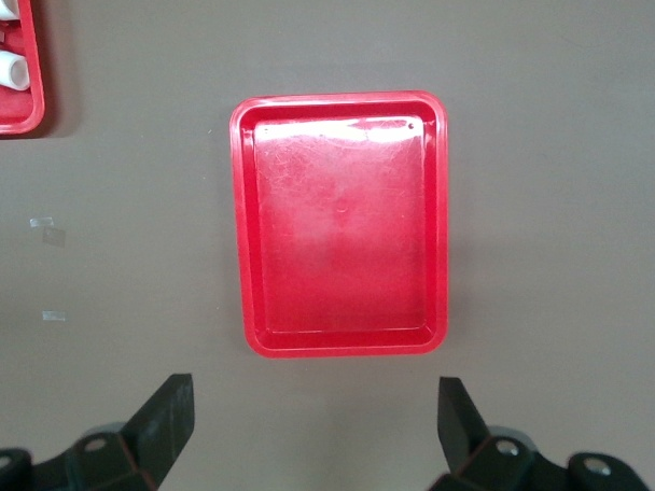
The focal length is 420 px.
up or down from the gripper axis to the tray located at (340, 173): up
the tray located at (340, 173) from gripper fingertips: 15.7 in
